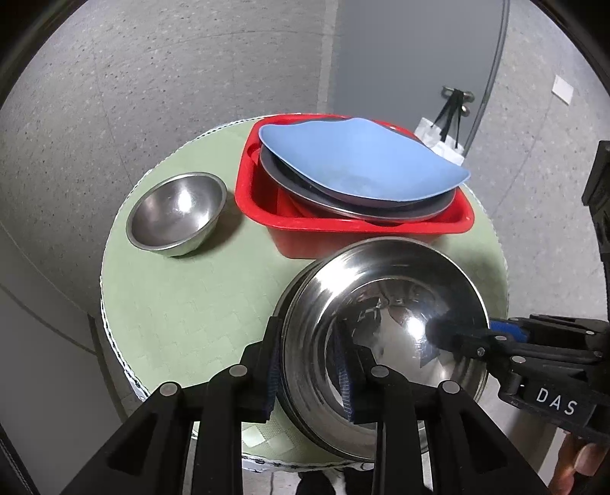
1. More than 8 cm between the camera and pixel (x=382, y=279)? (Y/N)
Y
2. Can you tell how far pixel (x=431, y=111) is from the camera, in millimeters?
684
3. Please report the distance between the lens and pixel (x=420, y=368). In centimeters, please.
14.2
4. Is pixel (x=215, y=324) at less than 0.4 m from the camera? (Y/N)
Y
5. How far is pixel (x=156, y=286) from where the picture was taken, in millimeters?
221
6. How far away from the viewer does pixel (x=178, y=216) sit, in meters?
0.256
